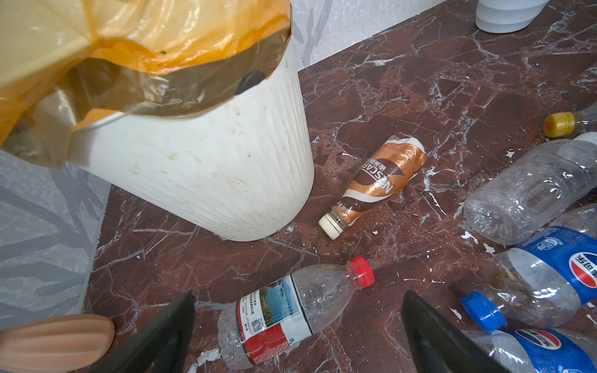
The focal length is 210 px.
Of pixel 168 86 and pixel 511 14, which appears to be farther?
pixel 511 14

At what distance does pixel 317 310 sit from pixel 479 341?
0.14 meters

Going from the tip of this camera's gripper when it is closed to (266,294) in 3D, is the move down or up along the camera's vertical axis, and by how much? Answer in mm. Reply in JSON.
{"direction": "down", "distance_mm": 58}

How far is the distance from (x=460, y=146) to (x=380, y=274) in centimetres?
22.3

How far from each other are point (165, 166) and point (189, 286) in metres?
0.24

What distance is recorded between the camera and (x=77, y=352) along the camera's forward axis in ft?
0.87

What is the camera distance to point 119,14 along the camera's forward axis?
0.293 feet

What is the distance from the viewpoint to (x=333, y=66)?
1.630ft

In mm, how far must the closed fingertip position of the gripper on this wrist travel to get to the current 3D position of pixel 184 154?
124

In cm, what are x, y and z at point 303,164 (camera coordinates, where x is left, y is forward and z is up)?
(-0.9, 28.6, 2.7)

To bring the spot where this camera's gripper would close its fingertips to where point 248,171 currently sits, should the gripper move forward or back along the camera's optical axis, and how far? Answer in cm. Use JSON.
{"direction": "forward", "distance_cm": 10.5}

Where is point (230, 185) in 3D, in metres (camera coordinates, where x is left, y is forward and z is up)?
(0.064, 0.200, 0.000)

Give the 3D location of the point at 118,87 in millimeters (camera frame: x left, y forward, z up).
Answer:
(97, 114, 50)

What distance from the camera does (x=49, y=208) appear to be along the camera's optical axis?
16.87 inches

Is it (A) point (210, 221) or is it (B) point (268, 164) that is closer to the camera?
(B) point (268, 164)

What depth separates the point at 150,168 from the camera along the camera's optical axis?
0.510 feet

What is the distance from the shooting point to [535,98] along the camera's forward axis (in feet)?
1.07

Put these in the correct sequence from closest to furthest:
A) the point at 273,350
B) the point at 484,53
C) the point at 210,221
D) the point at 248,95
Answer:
the point at 248,95, the point at 273,350, the point at 210,221, the point at 484,53

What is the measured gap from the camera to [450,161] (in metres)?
0.31

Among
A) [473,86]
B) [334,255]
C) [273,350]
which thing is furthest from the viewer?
[473,86]

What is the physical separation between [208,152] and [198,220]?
0.12 metres

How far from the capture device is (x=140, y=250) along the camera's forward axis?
0.38 m

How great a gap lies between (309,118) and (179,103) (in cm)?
33.6

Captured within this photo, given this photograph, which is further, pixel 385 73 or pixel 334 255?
pixel 385 73

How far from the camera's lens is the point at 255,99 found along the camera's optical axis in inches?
6.35

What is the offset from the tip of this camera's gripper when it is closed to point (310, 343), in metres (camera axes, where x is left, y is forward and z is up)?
(-0.016, 0.154, -0.124)

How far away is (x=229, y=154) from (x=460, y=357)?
6.64 inches
